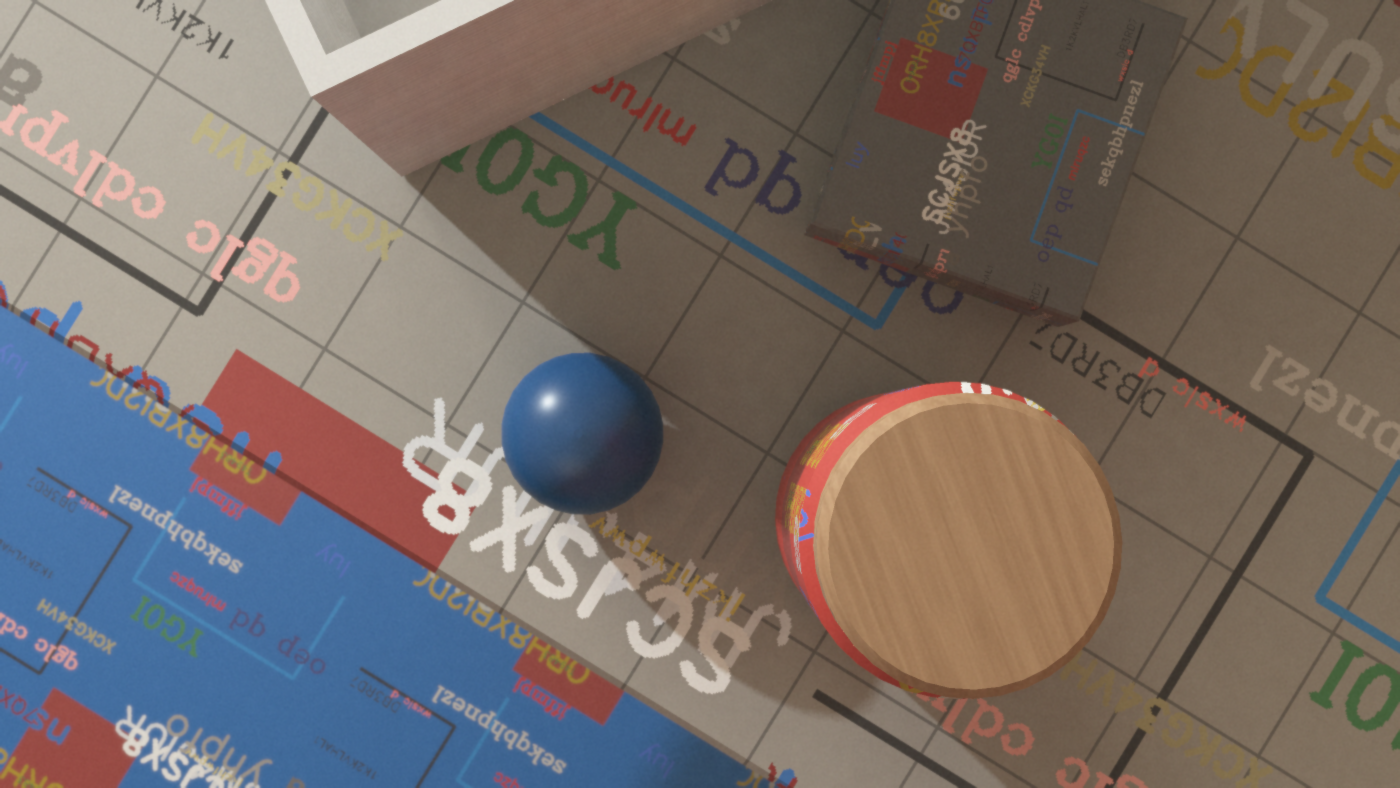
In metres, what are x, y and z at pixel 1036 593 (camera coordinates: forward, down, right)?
(0.369, 0.037, 0.063)

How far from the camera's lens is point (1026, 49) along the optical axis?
1.564 ft

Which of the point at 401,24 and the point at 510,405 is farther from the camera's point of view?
the point at 510,405

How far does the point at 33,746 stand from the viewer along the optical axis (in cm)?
112.6

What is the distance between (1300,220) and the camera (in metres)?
0.505

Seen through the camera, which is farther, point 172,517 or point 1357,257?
point 172,517

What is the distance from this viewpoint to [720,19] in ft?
1.633

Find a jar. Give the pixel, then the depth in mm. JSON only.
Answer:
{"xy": [951, 538], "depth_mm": 369}

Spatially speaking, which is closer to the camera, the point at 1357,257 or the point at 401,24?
the point at 401,24

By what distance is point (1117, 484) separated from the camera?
1.653 feet

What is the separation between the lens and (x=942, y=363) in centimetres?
50.4

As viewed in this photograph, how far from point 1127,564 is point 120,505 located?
0.766 meters

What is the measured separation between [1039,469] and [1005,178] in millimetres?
126

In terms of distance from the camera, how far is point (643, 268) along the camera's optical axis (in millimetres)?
504

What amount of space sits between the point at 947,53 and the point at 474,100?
0.115 meters

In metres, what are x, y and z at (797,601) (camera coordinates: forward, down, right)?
(0.503, 0.053, 0.025)

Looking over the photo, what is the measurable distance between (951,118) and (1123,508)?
0.110m

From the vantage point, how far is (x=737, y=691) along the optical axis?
1.648ft
